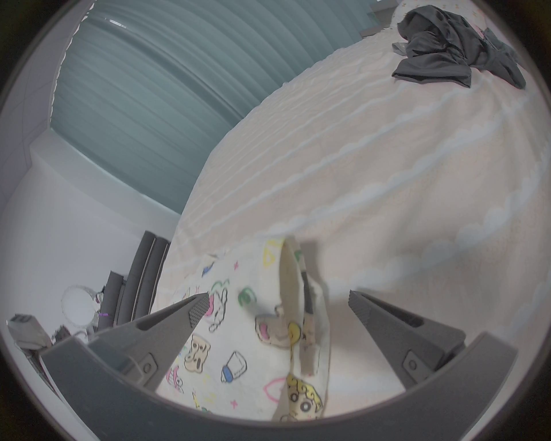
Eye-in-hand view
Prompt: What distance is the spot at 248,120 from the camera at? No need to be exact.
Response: 74 cm

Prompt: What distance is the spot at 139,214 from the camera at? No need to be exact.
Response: 151 cm

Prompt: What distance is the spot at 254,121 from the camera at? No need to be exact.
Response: 61 cm

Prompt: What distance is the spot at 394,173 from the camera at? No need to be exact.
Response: 11 cm

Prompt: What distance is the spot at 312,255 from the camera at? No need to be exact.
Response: 14 cm

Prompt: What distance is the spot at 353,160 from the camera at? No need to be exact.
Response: 15 cm

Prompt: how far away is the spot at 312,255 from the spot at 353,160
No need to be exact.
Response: 12 cm

